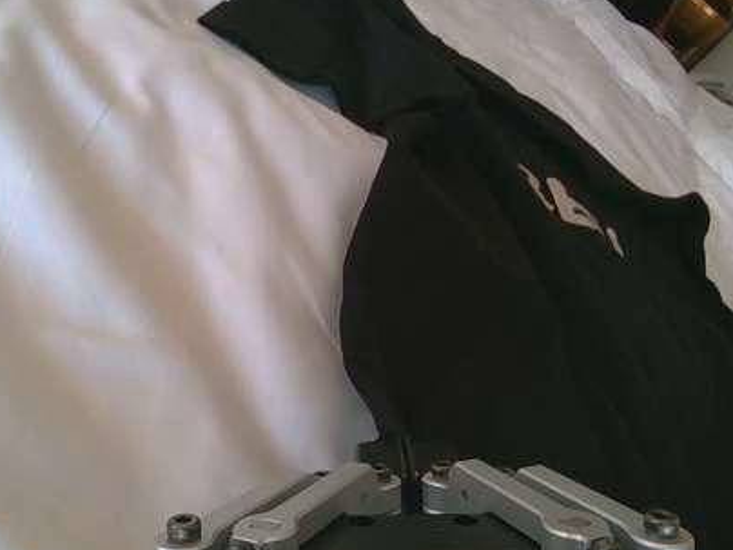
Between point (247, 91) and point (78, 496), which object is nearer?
point (78, 496)

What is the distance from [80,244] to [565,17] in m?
1.670

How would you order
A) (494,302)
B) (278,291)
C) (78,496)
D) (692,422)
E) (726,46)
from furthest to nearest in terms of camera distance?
(726,46), (692,422), (494,302), (278,291), (78,496)

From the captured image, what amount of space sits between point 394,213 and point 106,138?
0.417 ft

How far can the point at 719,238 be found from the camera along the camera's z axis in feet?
3.079

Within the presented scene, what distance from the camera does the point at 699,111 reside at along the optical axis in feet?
4.762

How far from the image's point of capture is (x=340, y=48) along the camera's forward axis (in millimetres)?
451

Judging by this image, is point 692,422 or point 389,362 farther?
point 692,422

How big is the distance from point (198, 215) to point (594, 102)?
30.05 inches

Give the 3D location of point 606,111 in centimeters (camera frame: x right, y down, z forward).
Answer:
(31.0, -21.0, 92.7)

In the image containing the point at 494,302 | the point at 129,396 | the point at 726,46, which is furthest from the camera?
the point at 726,46

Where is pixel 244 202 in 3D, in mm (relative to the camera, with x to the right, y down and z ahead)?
(-49, -29, 288)

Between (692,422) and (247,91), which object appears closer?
(247,91)

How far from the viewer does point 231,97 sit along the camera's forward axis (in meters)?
0.330

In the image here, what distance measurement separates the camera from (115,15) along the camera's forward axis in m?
0.332

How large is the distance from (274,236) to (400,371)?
0.072m

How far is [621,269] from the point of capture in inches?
19.88

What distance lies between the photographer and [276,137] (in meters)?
0.328

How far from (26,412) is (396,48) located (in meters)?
0.341

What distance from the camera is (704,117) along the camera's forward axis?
1.423m

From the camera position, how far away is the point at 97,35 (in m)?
0.310

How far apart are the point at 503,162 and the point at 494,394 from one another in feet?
0.603

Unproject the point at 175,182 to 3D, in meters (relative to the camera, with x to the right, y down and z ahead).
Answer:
(-0.073, -0.035, 0.275)
